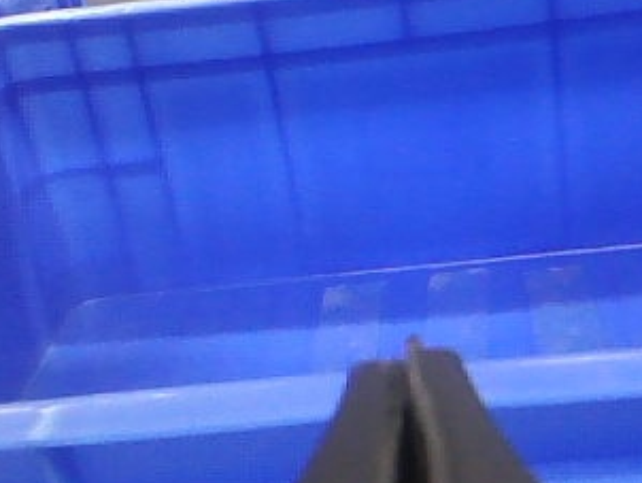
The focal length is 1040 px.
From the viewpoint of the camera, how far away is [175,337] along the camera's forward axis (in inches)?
21.22

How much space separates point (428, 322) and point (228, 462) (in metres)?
0.30

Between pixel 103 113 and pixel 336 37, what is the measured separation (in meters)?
0.12

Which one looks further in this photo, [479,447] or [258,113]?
[258,113]

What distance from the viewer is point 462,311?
1.703ft

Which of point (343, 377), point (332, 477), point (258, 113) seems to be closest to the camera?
point (332, 477)

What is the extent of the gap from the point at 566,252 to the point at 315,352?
142mm

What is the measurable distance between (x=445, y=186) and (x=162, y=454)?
0.33 meters

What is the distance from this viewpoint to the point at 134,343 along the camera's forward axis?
1.766 feet

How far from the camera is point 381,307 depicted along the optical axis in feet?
1.75

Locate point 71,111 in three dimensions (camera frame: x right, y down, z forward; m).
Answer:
(-0.124, -0.065, 0.528)

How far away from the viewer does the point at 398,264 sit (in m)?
0.56

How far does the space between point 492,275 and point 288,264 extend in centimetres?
10.8

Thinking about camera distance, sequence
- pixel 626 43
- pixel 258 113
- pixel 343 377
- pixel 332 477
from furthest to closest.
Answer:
pixel 258 113
pixel 626 43
pixel 343 377
pixel 332 477

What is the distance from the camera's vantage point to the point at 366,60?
19.70 inches

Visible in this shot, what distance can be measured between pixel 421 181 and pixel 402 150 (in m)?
0.02

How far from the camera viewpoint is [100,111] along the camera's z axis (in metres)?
0.53

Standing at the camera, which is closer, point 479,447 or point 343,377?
point 479,447

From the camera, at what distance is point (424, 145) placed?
20.50 inches

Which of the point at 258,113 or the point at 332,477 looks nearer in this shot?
the point at 332,477

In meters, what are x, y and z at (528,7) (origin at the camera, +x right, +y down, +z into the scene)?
(0.098, -0.110, 0.482)

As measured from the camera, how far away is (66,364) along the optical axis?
0.53 meters

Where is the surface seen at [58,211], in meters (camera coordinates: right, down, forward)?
(-0.135, -0.016, 0.552)
